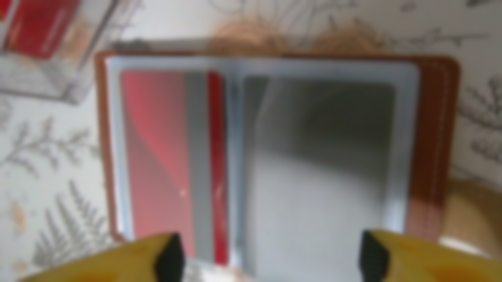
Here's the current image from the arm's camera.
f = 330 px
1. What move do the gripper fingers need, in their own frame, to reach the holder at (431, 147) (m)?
0.05 metres to the right, 0.02 metres up and 0.02 metres forward.
